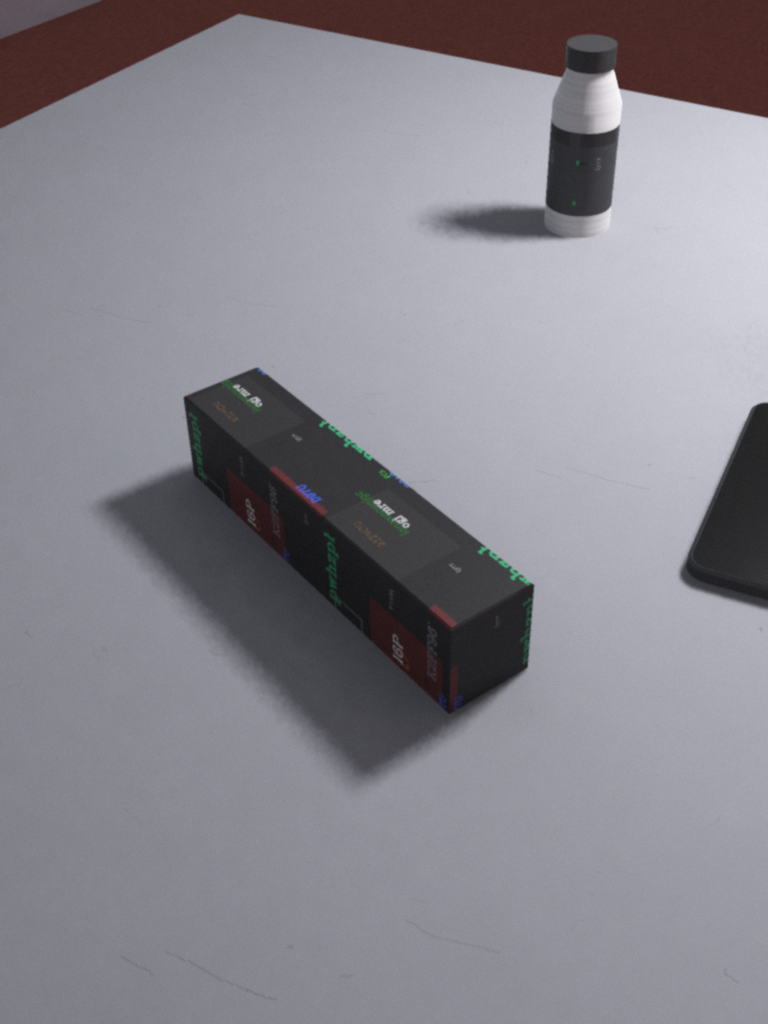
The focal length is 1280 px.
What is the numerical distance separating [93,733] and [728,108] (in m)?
3.273

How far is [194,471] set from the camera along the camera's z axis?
62.7 centimetres

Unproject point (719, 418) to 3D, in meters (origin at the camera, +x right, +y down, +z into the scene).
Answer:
(0.174, -0.048, 0.661)

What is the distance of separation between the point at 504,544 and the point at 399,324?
202 millimetres

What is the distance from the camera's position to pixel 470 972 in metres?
0.419

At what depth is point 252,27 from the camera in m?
1.141

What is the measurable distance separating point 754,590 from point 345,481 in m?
0.183

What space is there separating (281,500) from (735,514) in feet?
0.684

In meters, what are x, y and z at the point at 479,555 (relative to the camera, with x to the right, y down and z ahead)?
(0.038, 0.017, 0.508)

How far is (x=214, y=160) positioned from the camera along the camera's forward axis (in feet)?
3.019

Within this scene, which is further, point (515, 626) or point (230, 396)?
point (230, 396)

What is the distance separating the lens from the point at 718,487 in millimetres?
605

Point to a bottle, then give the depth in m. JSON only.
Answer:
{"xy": [583, 140], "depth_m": 0.778}

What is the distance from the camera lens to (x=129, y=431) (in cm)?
66.0

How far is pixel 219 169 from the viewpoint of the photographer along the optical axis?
908 mm

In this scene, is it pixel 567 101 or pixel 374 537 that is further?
pixel 567 101

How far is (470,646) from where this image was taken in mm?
490

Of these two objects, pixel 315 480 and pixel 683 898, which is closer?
pixel 683 898
